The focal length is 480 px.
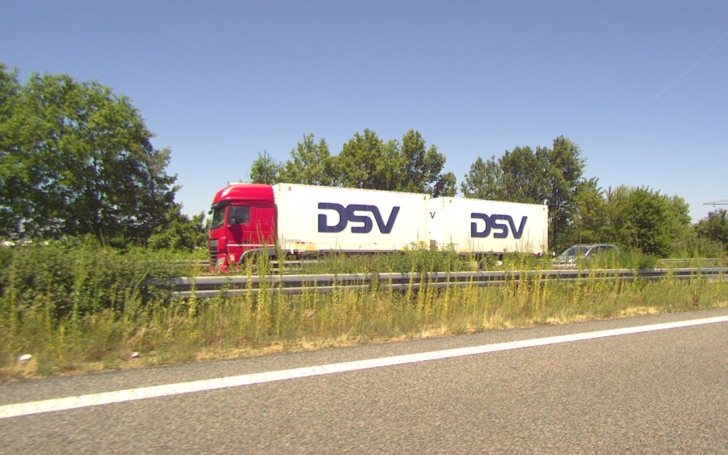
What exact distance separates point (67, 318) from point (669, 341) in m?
8.00

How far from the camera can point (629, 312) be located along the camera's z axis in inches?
383

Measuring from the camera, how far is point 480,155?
40.7 m

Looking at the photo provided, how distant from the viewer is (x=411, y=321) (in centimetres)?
761

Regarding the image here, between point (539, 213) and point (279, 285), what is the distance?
77.4 feet

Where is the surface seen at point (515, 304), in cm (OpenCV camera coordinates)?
(296, 144, 925)

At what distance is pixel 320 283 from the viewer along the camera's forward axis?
8010 mm

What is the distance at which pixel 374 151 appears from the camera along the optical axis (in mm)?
34901

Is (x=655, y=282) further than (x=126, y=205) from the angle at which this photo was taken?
No

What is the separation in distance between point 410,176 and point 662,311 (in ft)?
87.1

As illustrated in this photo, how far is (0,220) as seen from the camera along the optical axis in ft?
80.1

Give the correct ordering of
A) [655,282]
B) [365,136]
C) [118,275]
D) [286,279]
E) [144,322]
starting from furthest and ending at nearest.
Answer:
[365,136], [655,282], [286,279], [118,275], [144,322]

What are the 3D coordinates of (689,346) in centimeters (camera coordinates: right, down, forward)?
(467, 164, 674)

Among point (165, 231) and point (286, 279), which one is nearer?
point (286, 279)

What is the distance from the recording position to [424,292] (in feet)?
29.2

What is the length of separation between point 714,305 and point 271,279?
10.3 meters

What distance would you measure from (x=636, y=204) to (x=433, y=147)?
2878 centimetres

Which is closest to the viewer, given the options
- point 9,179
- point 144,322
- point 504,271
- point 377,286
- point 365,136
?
point 144,322

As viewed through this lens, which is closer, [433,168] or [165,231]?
[165,231]

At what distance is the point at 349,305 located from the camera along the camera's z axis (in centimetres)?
755

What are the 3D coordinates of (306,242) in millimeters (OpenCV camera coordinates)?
(-2441, 634, 20615)

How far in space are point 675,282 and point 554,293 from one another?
4983 mm

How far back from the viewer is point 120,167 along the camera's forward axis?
28.0m
